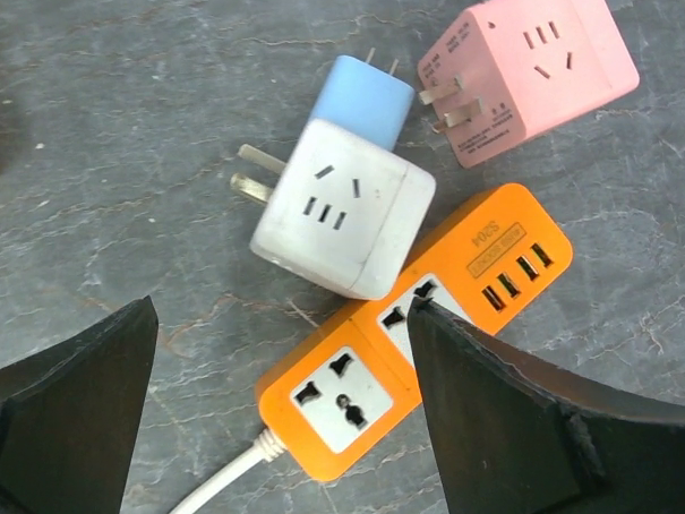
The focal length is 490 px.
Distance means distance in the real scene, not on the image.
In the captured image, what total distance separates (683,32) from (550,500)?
322mm

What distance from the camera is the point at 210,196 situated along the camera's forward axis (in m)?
0.23

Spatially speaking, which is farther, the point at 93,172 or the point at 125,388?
the point at 93,172

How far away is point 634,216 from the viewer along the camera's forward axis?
0.28m

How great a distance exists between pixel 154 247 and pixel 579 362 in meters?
0.23

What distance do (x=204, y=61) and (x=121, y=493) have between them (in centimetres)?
19.7

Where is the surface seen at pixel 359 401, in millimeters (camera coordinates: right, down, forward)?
(7, 62, 212)

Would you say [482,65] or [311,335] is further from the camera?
[311,335]

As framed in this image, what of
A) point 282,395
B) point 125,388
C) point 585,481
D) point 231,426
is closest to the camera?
point 585,481

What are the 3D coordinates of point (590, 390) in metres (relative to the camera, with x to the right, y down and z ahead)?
(0.041, 0.022, 0.086)

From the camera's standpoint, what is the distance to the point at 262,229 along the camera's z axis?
7.31 inches

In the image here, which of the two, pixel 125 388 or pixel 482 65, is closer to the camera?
pixel 125 388

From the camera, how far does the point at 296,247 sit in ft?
0.61

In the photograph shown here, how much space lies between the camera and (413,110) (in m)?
0.26

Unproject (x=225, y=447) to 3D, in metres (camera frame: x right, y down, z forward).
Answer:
(-0.056, 0.090, 0.227)

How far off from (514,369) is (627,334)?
22.1 centimetres

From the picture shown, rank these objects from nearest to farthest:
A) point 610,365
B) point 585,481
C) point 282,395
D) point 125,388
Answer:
point 585,481, point 125,388, point 282,395, point 610,365

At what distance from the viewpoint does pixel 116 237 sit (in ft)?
0.72

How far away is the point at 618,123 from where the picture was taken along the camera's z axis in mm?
287

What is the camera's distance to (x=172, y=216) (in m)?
0.23

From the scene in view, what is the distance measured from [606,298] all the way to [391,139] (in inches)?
5.88

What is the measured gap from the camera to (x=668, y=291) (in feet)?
0.94

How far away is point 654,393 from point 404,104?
0.20 meters
